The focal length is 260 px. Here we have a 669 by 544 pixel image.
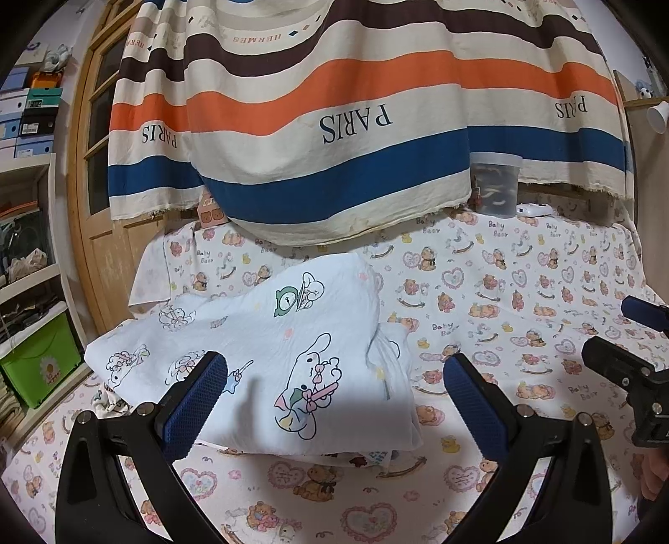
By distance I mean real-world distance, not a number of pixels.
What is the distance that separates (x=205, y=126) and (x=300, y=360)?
343 mm

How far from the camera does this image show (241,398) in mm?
138

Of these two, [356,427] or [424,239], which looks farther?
[424,239]

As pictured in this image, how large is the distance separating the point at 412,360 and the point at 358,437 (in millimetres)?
190

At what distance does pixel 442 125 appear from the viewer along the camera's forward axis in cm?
30.0

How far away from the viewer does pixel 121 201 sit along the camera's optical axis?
14.28 inches

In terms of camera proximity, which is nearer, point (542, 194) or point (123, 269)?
point (542, 194)

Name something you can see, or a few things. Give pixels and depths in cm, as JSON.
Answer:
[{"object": "bear-print sheet", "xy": [523, 293], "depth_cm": 33.6}]

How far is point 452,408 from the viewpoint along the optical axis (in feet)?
0.652

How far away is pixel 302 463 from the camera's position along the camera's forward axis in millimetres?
161

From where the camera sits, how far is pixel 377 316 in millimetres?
173

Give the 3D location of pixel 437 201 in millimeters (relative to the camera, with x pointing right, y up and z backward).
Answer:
(152, 113, -340)

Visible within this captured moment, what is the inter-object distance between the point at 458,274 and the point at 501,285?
7.7 centimetres

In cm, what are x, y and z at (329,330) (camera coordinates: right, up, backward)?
(-0.3, -3.2, -16.0)

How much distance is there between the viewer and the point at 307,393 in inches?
5.10

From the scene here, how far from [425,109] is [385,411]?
1.220 ft

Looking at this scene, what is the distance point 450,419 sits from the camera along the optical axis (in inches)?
7.37

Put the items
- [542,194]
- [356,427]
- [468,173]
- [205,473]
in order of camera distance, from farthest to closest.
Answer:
[542,194] > [468,173] > [205,473] > [356,427]
